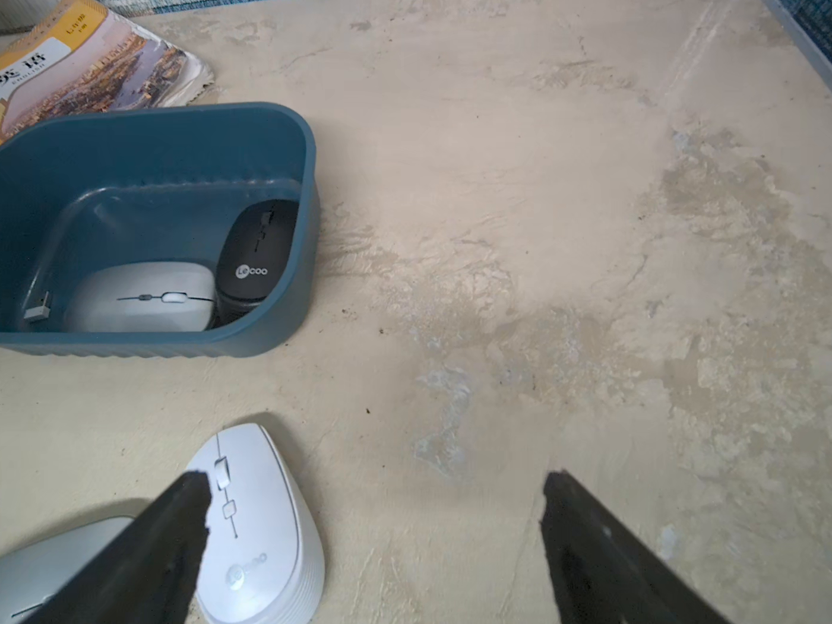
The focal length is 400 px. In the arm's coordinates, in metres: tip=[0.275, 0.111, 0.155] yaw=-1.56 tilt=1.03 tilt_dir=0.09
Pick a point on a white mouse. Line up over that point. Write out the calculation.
White mouse: at (256, 535)
Going straight down, the gripper lands at: (407, 525)
Error right in the image ≈ -0.073 m
Error up in the image ≈ -0.006 m
Image right, in the arm's axes = (cos(yaw), sin(yaw)) = (cos(-1.56), sin(-1.56)) = (0.011, -1.000)
Image up, in the arm's axes = (-sin(yaw), cos(yaw)) = (1.000, 0.011)
Move = error right · image right + error up · image up = -0.073 · (0.011, -1.000) + (-0.006) · (1.000, 0.011) = (-0.007, 0.073) m
Goal = tip + move = (0.275, 0.111) + (-0.007, 0.073) = (0.268, 0.184) m
Distance to move = √((-0.007)² + 0.073²) = 0.073 m
Lined up before the move (within 0.02 m)? 0.073 ≥ 0.02, so no
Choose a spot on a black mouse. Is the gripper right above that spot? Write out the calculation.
Black mouse: at (252, 258)
Going straight down, the gripper lands at: (407, 525)
Error right in the image ≈ -0.096 m
Error up in the image ≈ 0.138 m
Image right, in the arm's axes = (cos(yaw), sin(yaw)) = (cos(-1.56), sin(-1.56)) = (0.011, -1.000)
Image up, in the arm's axes = (-sin(yaw), cos(yaw)) = (1.000, 0.011)
Move = error right · image right + error up · image up = -0.096 · (0.011, -1.000) + 0.138 · (1.000, 0.011) = (0.137, 0.098) m
Goal = tip + move = (0.275, 0.111) + (0.137, 0.098) = (0.412, 0.209) m
Distance to move = √(0.137² + 0.098²) = 0.168 m
Lined up (within 0.02 m)? 0.168 ≥ 0.02, so no
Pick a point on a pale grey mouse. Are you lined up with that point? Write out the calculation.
Pale grey mouse: at (144, 298)
Going straight down, the gripper lands at: (407, 525)
Error right in the image ≈ -0.168 m
Error up in the image ≈ 0.117 m
Image right, in the arm's axes = (cos(yaw), sin(yaw)) = (cos(-1.56), sin(-1.56)) = (0.011, -1.000)
Image up, in the arm's axes = (-sin(yaw), cos(yaw)) = (1.000, 0.011)
Move = error right · image right + error up · image up = -0.168 · (0.011, -1.000) + 0.117 · (1.000, 0.011) = (0.115, 0.169) m
Goal = tip + move = (0.275, 0.111) + (0.115, 0.169) = (0.390, 0.280) m
Distance to move = √(0.115² + 0.169²) = 0.204 m
Lined up (within 0.02 m)? 0.204 ≥ 0.02, so no
